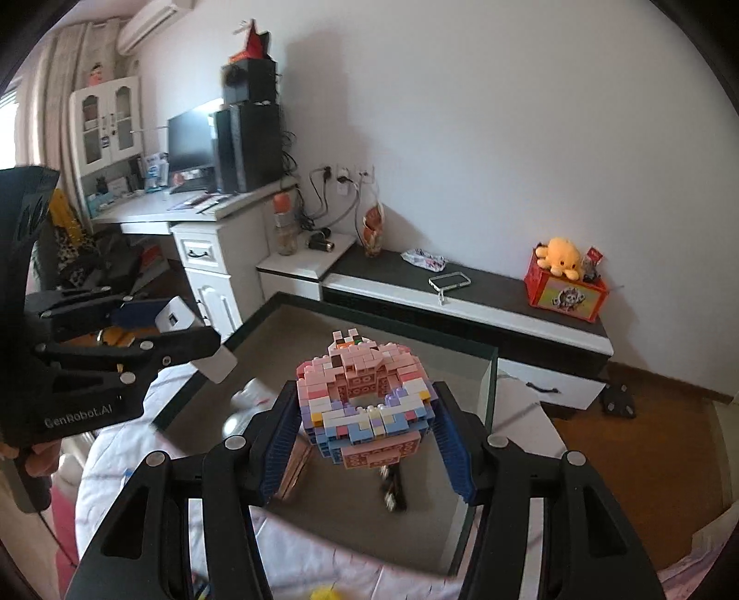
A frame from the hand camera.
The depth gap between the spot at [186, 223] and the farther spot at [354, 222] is 0.341 m.
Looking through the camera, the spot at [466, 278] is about 1.088 m away.
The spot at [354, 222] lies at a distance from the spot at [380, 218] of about 0.143 m.
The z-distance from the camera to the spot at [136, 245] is 1.437 m.
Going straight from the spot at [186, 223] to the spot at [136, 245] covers 1.023 m.
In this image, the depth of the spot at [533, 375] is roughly 0.929 m.
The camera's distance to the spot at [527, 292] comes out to 1.032 m.
